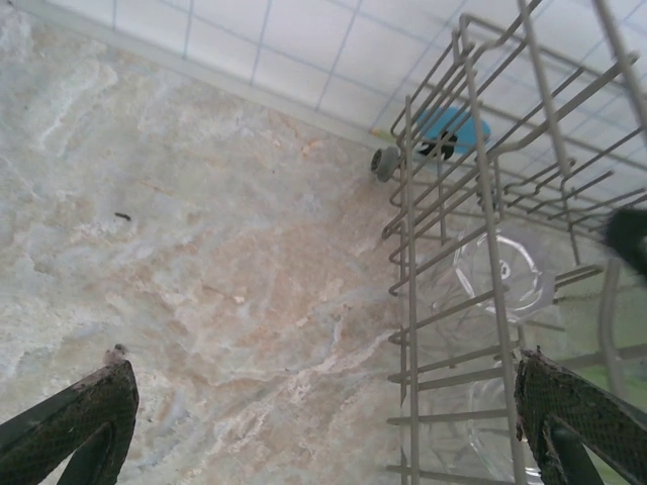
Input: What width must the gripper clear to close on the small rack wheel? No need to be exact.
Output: 34 mm
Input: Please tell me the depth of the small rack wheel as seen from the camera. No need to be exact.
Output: 387 mm
